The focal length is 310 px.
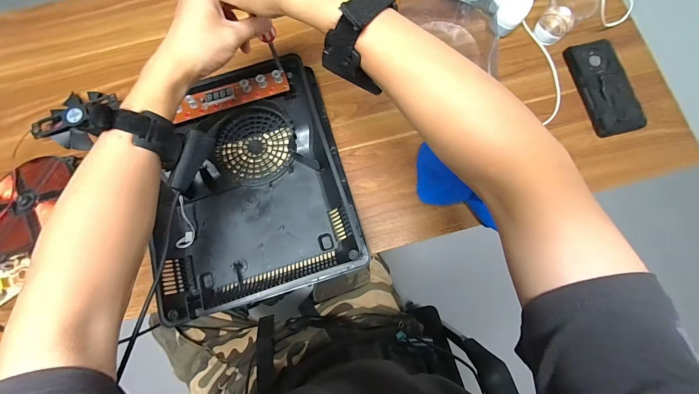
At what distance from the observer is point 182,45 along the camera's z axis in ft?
1.011

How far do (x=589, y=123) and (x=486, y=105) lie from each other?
431 mm

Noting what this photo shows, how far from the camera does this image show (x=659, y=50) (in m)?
0.529

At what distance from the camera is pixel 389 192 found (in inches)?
19.43

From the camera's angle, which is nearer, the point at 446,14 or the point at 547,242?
the point at 547,242

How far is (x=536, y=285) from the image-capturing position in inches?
8.21

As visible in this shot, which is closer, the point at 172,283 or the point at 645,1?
the point at 172,283

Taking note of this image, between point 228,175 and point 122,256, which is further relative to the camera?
point 228,175

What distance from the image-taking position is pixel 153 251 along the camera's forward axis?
0.409 meters

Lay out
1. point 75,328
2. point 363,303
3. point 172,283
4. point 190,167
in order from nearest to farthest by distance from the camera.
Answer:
point 75,328
point 190,167
point 172,283
point 363,303

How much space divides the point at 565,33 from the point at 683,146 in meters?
0.262

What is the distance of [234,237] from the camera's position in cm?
45.4

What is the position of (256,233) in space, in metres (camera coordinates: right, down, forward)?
(-0.137, 0.053, 0.452)

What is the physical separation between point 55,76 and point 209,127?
32.9 cm

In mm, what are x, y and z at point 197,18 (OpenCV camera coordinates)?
(-155, -182, 315)

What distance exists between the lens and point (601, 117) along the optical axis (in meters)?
0.515

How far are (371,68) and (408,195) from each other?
0.896 feet

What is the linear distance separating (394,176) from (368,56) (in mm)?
275

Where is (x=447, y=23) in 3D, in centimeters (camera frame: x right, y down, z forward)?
(17.8, -31.3, 55.7)

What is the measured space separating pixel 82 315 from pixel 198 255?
21.4 centimetres

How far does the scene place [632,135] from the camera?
0.515m

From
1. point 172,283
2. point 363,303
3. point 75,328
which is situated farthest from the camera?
point 363,303

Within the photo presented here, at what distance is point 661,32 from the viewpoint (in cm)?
52.7
